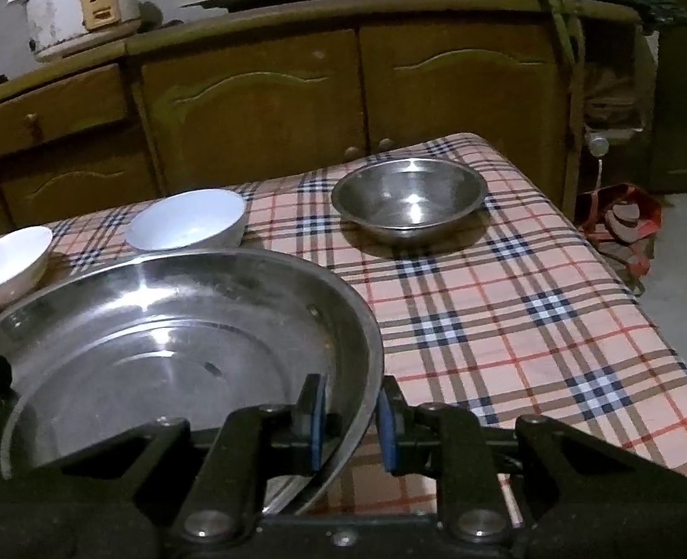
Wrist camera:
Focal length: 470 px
<question>Estimate the distance between the camera and point (147, 164). I need it in mm. Number only.</question>
<answer>714</answer>
<question>From the camera's point of view, is point (425, 375) or point (544, 436) farther away?</question>
<answer>point (425, 375)</answer>
<question>Determine the distance from point (678, 94) to point (147, 164). I need it in mm. Number only.</question>
<answer>1452</answer>
<question>farther from camera: point (678, 94) or point (95, 307)?</question>
<answer>point (678, 94)</answer>
